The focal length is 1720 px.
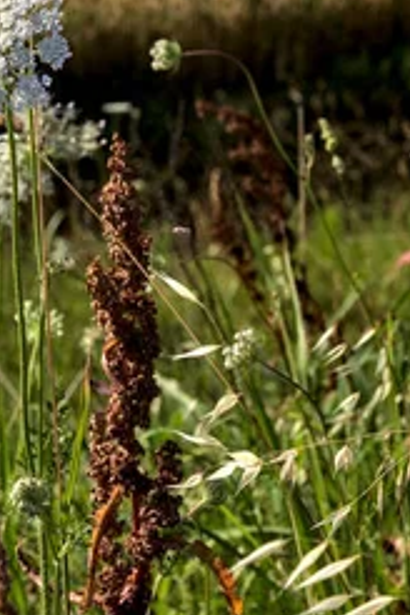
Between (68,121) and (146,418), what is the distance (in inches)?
36.2

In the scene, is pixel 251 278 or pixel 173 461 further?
pixel 251 278

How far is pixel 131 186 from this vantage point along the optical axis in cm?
157

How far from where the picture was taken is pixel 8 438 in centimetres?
302

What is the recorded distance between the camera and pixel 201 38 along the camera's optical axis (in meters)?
15.2

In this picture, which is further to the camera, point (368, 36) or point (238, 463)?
point (368, 36)

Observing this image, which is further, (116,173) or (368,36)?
(368,36)

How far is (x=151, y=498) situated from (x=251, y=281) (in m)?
1.58

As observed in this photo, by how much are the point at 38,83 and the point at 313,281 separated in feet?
18.7

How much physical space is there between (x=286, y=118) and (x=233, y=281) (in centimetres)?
679

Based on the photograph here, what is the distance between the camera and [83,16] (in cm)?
1497

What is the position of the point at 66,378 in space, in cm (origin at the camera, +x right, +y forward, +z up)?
(-38, 473, -20)

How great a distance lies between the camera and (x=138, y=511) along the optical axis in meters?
1.65

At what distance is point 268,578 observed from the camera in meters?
2.57

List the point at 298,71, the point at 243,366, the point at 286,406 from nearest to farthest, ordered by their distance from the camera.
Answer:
the point at 243,366, the point at 286,406, the point at 298,71

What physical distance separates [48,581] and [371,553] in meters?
0.75

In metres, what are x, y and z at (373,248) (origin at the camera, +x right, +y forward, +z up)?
(0.73, 7.55, 0.26)

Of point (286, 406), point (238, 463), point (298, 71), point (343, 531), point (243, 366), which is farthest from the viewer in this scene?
point (298, 71)

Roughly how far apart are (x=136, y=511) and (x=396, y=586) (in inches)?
37.3

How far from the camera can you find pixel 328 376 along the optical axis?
331cm

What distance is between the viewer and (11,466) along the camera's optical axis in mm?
2647

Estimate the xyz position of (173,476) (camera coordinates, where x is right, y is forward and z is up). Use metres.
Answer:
(-0.03, 1.63, -0.16)

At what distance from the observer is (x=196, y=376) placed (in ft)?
14.7
